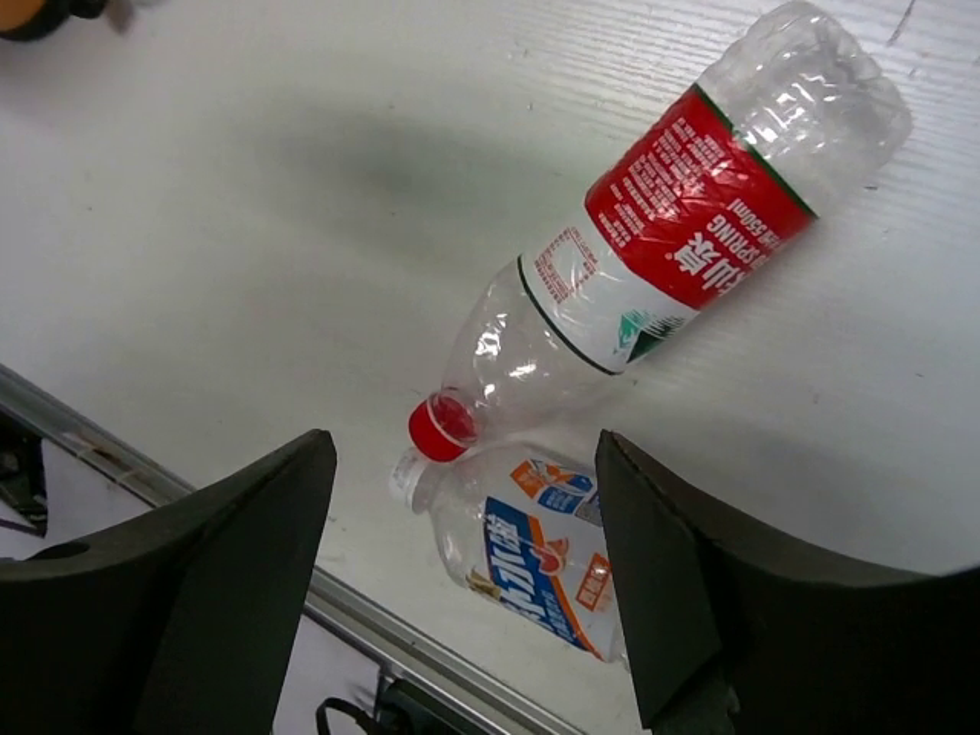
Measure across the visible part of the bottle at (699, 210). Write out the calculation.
Physical size ≈ 21.9 cm
Edges: (445, 459), (861, 52)
Size in the image = √((861 − 445)² + (459 − 52)²) = 582 px
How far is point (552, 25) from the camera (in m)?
0.258
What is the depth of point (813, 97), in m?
0.175
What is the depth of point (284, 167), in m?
0.343
